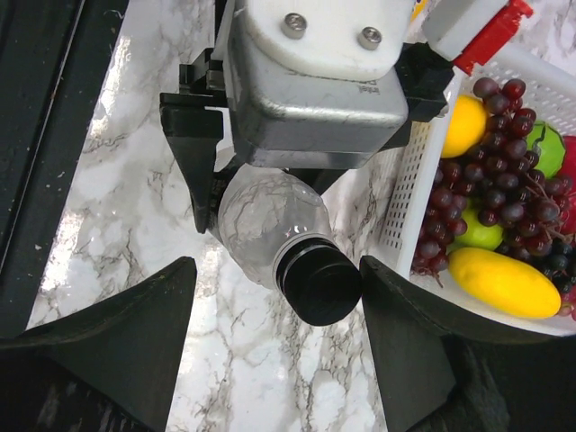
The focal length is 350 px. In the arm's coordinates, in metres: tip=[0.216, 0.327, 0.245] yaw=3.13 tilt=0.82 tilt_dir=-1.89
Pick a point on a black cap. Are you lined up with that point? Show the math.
Black cap: pixel (319, 281)
Going straight down, the gripper lands at: (276, 264)
Error right in the picture ≈ 0.009 m
Error up in the picture ≈ -0.002 m
Picture right, in the arm's axes = (cos(yaw), sin(yaw)) = (cos(3.13), sin(3.13)) = (-1.000, 0.012)
Picture up, in the arm's axes = (-sin(yaw), cos(yaw)) = (-0.012, -1.000)
Move = error right * picture right + error up * picture up = 0.009 * (-1.000, 0.012) + (-0.002) * (-0.012, -1.000) = (-0.009, 0.002) m
Goal = tip + move = (0.216, 0.327) + (-0.009, 0.002) = (0.207, 0.329) m
Distance to move = sqrt((-0.009)^2 + 0.002^2) = 0.009 m
Lined up (within 0.02 m)? 0.009 < 0.02, so yes
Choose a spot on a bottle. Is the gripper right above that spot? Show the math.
Bottle: pixel (274, 231)
Going straight down, the gripper lands at: (276, 264)
Error right in the picture ≈ 0.002 m
Error up in the picture ≈ 0.013 m
Picture right, in the arm's axes = (cos(yaw), sin(yaw)) = (cos(3.13), sin(3.13)) = (-1.000, 0.012)
Picture up, in the arm's axes = (-sin(yaw), cos(yaw)) = (-0.012, -1.000)
Move = error right * picture right + error up * picture up = 0.002 * (-1.000, 0.012) + 0.013 * (-0.012, -1.000) = (-0.002, -0.013) m
Goal = tip + move = (0.216, 0.327) + (-0.002, -0.013) = (0.214, 0.314) m
Distance to move = sqrt((-0.002)^2 + (-0.013)^2) = 0.013 m
Lined up (within 0.02 m)? 0.013 < 0.02, so yes
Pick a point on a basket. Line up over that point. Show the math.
Basket: pixel (551, 89)
Going straight down, the gripper lands at: (276, 264)
Error right in the picture ≈ 0.333 m
Error up in the picture ≈ 0.127 m
Picture right, in the arm's axes = (cos(yaw), sin(yaw)) = (cos(3.13), sin(3.13)) = (-1.000, 0.012)
Picture up, in the arm's axes = (-sin(yaw), cos(yaw)) = (-0.012, -1.000)
Move = error right * picture right + error up * picture up = 0.333 * (-1.000, 0.012) + 0.127 * (-0.012, -1.000) = (-0.335, -0.123) m
Goal = tip + move = (0.216, 0.327) + (-0.335, -0.123) = (-0.119, 0.204) m
Distance to move = sqrt((-0.335)^2 + (-0.123)^2) = 0.357 m
Lined up before moving (within 0.02 m)? 0.357 >= 0.02, so no
